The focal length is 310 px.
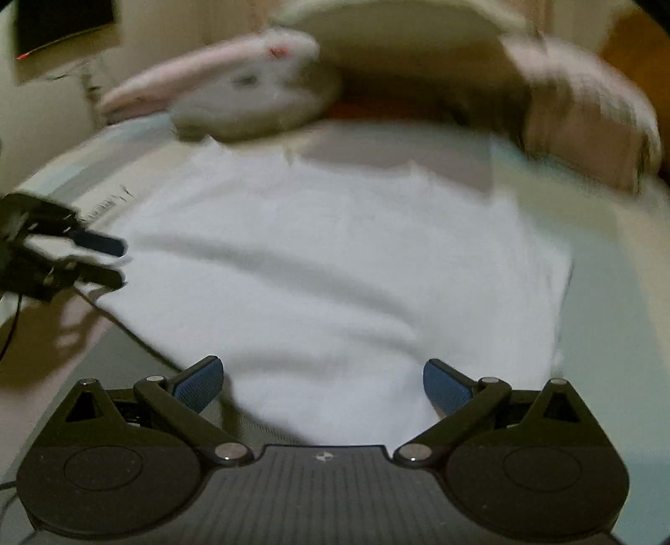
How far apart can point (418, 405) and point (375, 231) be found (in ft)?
0.45

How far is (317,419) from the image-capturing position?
136 millimetres

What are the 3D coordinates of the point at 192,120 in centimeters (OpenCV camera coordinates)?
(-25.3, -27.8, 47.6)

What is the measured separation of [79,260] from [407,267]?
254 millimetres

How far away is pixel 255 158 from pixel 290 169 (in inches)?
2.65

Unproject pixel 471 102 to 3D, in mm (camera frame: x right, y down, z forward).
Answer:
(274, -342, 520)

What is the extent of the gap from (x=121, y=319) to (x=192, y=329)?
69mm

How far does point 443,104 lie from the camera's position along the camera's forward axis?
46.7 centimetres

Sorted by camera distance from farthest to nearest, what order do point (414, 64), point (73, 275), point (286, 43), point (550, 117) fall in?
point (286, 43)
point (414, 64)
point (550, 117)
point (73, 275)

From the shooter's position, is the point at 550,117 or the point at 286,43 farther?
the point at 286,43

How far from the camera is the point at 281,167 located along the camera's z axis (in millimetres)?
350

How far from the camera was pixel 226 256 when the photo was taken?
23.4 cm

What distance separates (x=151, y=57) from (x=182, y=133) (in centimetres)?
193.7

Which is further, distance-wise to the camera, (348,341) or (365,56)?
(365,56)

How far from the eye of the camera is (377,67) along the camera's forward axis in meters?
0.53

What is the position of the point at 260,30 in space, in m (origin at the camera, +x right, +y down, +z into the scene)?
(-0.594, -2.033, 1.981)

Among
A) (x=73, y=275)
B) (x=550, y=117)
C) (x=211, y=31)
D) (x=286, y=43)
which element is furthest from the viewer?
(x=211, y=31)

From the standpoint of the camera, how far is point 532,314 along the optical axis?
0.612ft

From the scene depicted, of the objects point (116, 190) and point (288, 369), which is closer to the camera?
point (288, 369)

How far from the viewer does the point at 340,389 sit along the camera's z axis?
150 mm

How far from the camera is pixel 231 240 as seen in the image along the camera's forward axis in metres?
0.24

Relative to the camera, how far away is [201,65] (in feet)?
2.29

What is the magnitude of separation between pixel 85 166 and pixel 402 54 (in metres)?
0.76
